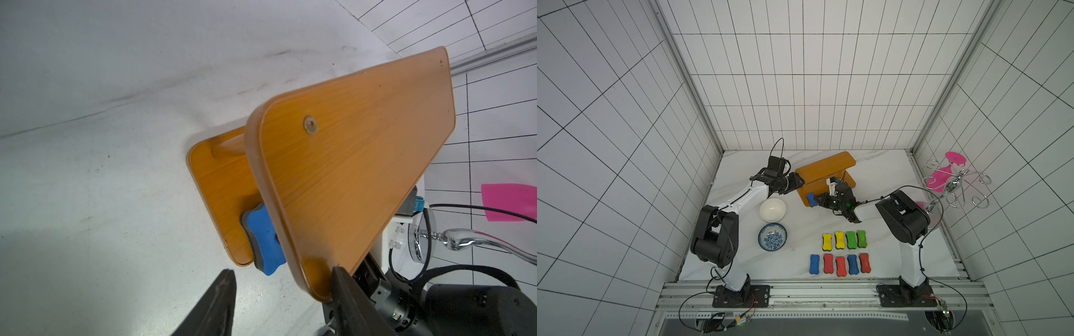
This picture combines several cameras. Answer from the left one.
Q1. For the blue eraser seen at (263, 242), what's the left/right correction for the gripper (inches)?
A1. I'd say 0.6 in left.

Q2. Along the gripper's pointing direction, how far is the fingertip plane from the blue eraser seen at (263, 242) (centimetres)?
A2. 8.2 cm forward.

